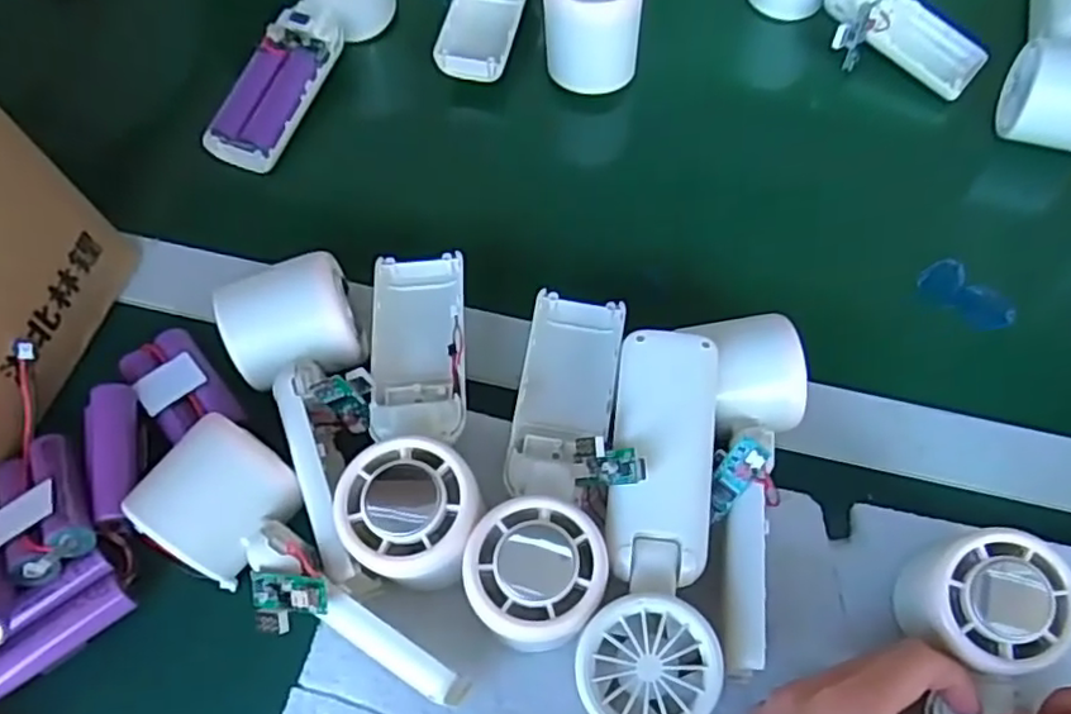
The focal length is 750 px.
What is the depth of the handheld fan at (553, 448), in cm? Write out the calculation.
Edge pixels: (613, 302), (515, 649)
Real size ~ 15.6 cm
Apparent size = sqrt((613 - 515)**2 + (649 - 302)**2) = 361 px
Distance from the camera = focal length * real size / apparent size = 750 * 15.6 / 361 = 32.4 cm
